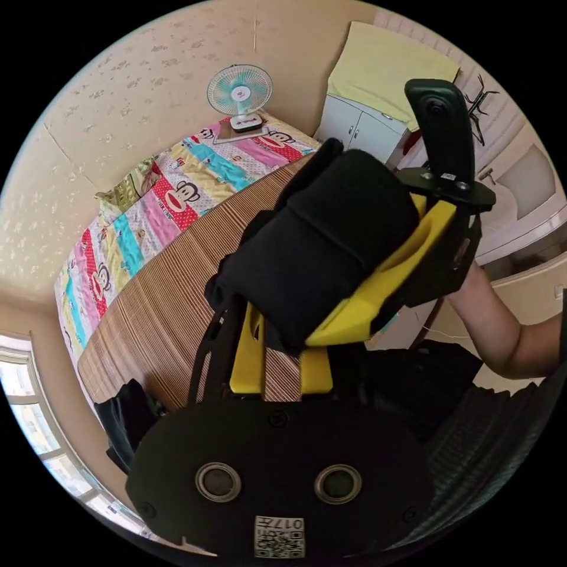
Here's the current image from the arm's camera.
Q: I'd like the distance from the camera to the surface at x=273, y=359. Report lengths in cm.
A: That's 52.9 centimetres.
Q: I'd like the distance from the camera to the surface at x=194, y=257. Report lengths in cm.
A: That's 59.5 centimetres.
Q: I'd like the distance from the camera to the surface at x=149, y=330. Report lengths in cm.
A: That's 51.9 centimetres.
Q: I'd like the distance from the camera to the surface at x=181, y=236. Report lengths in cm.
A: That's 60.9 centimetres.
Q: I'd like the distance from the camera to the surface at x=155, y=210. Report lengths in cm.
A: That's 63.6 centimetres.
Q: I'd like the distance from the camera to the surface at x=281, y=173. Report lengths in cm.
A: That's 68.4 centimetres.
Q: Could you estimate how far the surface at x=183, y=302 is from the camera, in cm?
A: It's about 56.0 centimetres away.
Q: What is the distance between the surface at x=149, y=330 and the surface at x=194, y=257, measured point to point, in cm?
A: Best guess: 35.5 centimetres.
